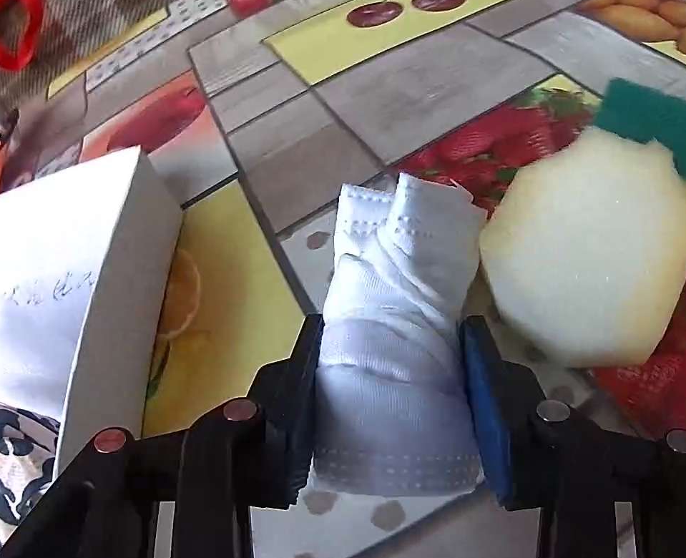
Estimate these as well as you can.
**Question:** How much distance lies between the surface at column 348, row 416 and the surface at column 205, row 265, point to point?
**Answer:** Roughly 10.6 cm.

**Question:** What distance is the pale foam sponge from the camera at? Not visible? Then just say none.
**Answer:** Roughly 9.9 cm.

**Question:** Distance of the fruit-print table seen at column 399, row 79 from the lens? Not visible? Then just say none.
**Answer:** Roughly 20.9 cm.

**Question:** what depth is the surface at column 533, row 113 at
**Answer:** Roughly 16.9 cm.

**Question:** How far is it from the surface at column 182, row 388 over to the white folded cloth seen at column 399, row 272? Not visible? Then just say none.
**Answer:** Roughly 9.0 cm.

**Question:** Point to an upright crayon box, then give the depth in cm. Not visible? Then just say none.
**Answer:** none

